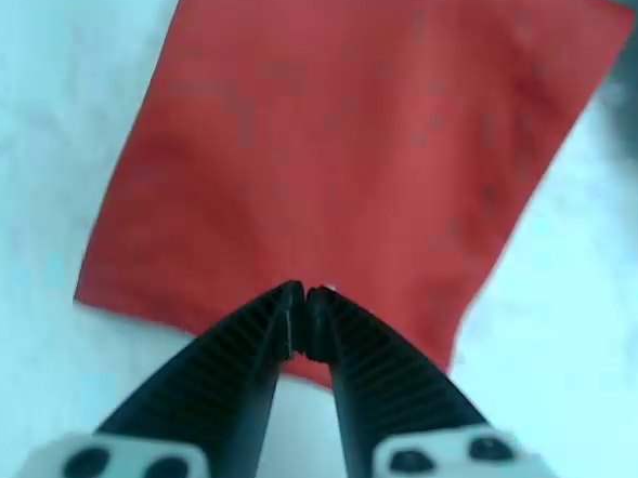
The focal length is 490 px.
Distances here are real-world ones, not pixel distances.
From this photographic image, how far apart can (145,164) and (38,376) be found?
0.131 metres

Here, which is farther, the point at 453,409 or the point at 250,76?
the point at 250,76

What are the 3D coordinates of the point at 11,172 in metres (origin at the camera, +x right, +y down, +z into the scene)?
(-0.143, -0.031, 0.233)

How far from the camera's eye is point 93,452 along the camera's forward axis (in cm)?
7.6

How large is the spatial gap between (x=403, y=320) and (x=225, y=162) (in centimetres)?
9.9

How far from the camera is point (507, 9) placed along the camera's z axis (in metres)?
0.166

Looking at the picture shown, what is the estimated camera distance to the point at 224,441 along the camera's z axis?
8.2 centimetres

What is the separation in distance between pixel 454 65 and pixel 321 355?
120 millimetres

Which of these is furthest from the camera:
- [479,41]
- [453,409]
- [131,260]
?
[131,260]

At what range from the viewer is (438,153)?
18.7 centimetres

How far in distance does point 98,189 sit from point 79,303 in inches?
2.27

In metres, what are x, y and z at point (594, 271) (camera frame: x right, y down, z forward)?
(0.105, 0.013, 0.185)

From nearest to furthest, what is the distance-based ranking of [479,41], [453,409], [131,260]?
[453,409] → [479,41] → [131,260]

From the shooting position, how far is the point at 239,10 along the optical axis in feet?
0.628

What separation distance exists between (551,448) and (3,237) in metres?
0.268

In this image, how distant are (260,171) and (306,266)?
0.145 feet

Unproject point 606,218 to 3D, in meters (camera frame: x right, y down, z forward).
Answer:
(0.107, -0.007, 0.180)

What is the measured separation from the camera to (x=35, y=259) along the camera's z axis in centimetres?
24.0

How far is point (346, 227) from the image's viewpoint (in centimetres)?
20.0

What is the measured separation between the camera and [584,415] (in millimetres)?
197

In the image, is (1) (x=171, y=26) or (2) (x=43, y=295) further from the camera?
(2) (x=43, y=295)

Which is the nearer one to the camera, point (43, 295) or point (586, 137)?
point (586, 137)

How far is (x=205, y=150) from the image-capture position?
0.206m
